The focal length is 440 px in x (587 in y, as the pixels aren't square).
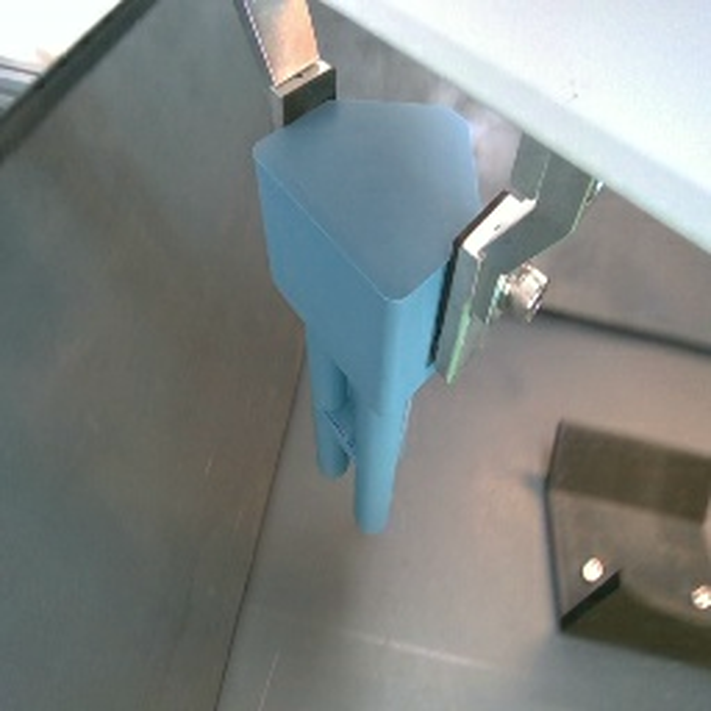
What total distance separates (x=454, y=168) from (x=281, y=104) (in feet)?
0.19

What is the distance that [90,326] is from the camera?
9.11 inches

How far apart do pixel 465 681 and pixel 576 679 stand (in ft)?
0.24

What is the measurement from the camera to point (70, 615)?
19.8cm

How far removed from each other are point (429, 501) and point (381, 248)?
23.1 centimetres

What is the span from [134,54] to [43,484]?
0.720ft

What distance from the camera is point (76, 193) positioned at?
0.789 feet

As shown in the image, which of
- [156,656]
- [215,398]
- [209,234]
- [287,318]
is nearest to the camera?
[156,656]

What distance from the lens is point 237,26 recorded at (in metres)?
0.39

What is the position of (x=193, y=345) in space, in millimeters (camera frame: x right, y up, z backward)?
(-100, 6, -282)

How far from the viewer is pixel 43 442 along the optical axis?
8.00 inches

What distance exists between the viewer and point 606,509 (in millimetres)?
324

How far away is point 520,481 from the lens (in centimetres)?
33.7

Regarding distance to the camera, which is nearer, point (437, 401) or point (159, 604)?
point (159, 604)

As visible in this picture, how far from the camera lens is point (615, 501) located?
1.069 ft

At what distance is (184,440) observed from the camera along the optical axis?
0.26m

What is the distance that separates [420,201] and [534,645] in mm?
250

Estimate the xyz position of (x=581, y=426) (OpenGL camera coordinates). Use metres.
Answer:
(0.174, -0.038, -0.321)

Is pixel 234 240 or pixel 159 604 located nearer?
pixel 159 604

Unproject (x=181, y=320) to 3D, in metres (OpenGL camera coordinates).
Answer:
(-0.106, 0.018, -0.279)

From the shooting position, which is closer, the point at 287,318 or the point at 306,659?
the point at 306,659

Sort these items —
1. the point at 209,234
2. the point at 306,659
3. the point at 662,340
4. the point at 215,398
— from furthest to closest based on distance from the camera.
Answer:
the point at 662,340 → the point at 209,234 → the point at 215,398 → the point at 306,659

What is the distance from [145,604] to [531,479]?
0.904 feet
